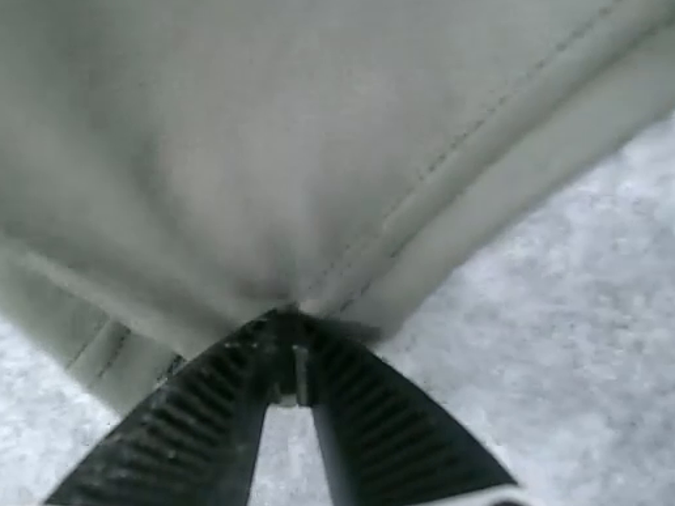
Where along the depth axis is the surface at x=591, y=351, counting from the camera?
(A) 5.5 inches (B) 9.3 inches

A

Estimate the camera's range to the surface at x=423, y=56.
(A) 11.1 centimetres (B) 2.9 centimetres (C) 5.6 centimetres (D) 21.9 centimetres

A

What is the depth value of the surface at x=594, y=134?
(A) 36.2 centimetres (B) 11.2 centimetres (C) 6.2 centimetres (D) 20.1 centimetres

B

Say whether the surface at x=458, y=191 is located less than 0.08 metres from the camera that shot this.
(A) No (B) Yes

A

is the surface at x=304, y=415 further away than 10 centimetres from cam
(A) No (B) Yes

B

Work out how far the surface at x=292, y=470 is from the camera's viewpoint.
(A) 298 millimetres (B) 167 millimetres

B

